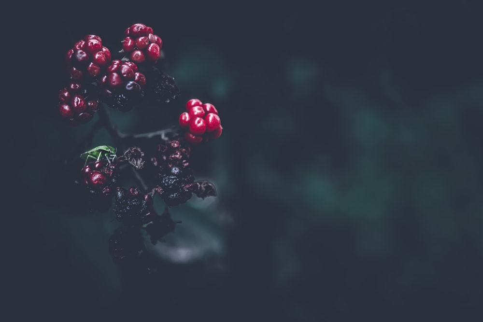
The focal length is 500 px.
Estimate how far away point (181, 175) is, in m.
0.188
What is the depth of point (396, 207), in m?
0.232
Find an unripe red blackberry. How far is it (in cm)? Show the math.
Location: (122, 85)
Endpoints: (122, 61), (122, 111)
Size in pixels = 111 - 61 = 50 px
Actual size ≈ 1.7 cm
Distance = focal length × actual size / size in pixels = 500 × 1.7 / 50 = 17.0 cm
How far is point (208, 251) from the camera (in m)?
0.233
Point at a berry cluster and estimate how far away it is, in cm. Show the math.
Location: (138, 148)
Endpoints: (125, 31), (152, 270)
Size in pixels = √((152 - 125)² + (270 - 31)²) = 241 px
Actual size ≈ 9.0 cm
Distance = focal length × actual size / size in pixels = 500 × 9.0 / 241 = 18.7 cm
